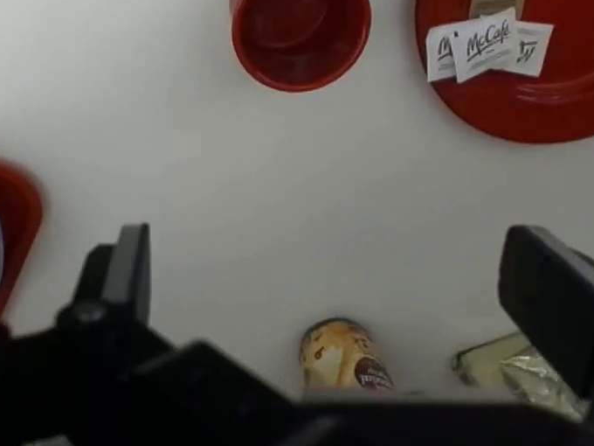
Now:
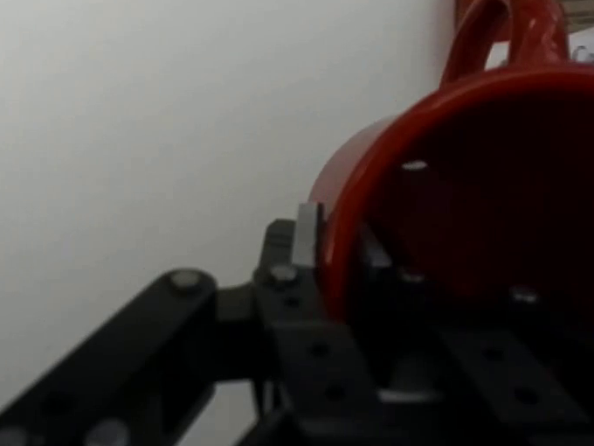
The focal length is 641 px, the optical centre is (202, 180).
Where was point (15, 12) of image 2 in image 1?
[128, 9]
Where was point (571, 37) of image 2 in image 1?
[487, 18]
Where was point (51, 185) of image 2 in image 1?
[153, 119]
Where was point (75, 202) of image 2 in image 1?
[168, 129]
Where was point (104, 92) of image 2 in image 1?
[188, 59]
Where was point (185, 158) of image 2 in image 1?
[240, 99]
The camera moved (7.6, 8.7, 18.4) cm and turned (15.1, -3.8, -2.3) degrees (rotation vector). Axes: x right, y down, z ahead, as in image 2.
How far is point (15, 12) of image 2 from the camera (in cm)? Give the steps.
Same point in image 1: (128, 9)
Lens distortion: small
With the camera's turn undone = (128, 9) rotated by (-15.1, 3.8, 2.3) degrees = (176, 180)
Disparity in y = 180 - 12 = 168 px
Pixels from centre = 180 - 180 = 0 px
Depth = (focal length * move down - pixels from centre * move ahead) / disparity = (641 * 8.7 - 0 * 18.4) / 168 = (5576.7 - 0) / 168 = 5576.7 / 168 = 33.2 cm
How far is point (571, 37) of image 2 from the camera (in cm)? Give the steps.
Same point in image 1: (487, 18)
Lens distortion: small
With the camera's turn undone = (487, 18) rotated by (-15.1, 3.8, 2.3) degrees = (533, 200)
Disparity in y = 200 - 37 = 163 px
Pixels from centre = 200 - 180 = 20 px
Depth = (focal length * move down - pixels from centre * move ahead) / disparity = (641 * 8.7 - 20 * 18.4) / 163 = (5576.7 - 368) / 163 = 5208.7 / 163 = 32.0 cm
